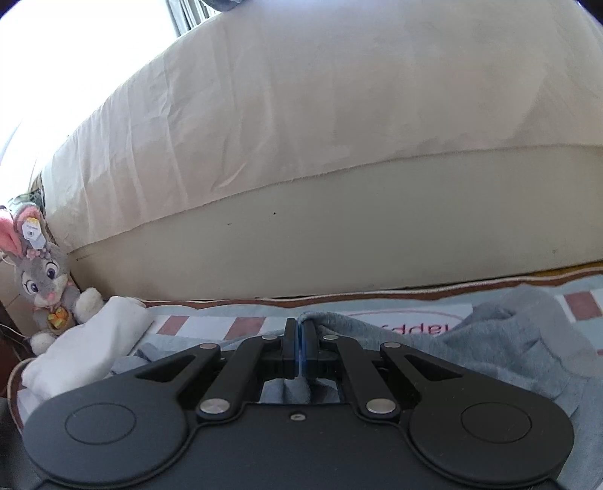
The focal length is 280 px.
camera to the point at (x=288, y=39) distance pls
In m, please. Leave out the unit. 0.296
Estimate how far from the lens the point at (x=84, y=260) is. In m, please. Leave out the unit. 0.724
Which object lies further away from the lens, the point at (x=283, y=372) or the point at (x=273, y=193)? point at (x=273, y=193)
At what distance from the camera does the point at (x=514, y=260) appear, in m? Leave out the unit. 0.369
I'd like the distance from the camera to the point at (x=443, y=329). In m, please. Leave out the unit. 0.358
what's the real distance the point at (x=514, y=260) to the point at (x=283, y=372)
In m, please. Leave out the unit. 0.455
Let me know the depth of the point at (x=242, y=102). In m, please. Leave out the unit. 0.363
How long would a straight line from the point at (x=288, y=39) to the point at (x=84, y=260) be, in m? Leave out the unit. 0.854
